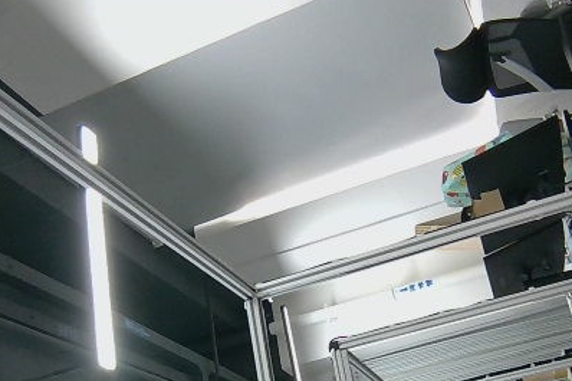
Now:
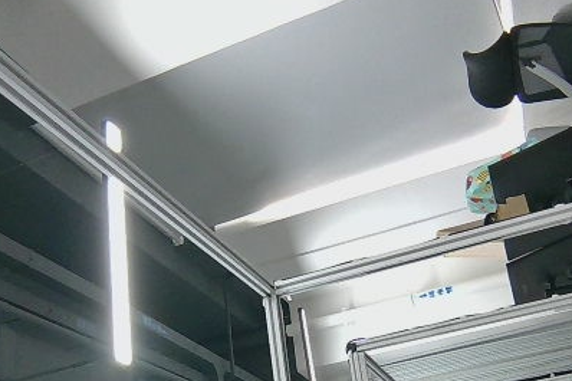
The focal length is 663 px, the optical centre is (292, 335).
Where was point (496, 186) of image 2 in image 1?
[471, 181]
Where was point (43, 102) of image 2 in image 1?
[21, 119]
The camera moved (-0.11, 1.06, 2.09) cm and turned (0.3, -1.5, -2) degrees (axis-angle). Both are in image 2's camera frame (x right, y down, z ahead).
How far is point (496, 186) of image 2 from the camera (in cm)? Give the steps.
Match in image 1: (471, 181)
Lens distortion: small
With the camera's turn undone = (471, 181) rotated by (-0.3, 1.5, 2) degrees = (495, 190)
Parallax in y = 190 − 186 = 4 px, too small to triangulate
Estimated depth ≈ 211.9 cm
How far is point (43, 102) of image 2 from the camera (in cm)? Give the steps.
Match in image 1: (21, 119)
Lens distortion: small
With the camera's turn undone = (21, 119) rotated by (-0.3, 1.5, 2) degrees = (49, 116)
Parallax in y = 116 − 102 = 14 px
Pixels from centre = 116 − 335 = -219 px
Depth = (focal length × move down − pixels from centre × move ahead) / parallax = (663 × 1.06 − (-219) × 2.09) / 14 = (702.78 − (-457.71)) / 14 = 1160.49 / 14 = 82.9 cm
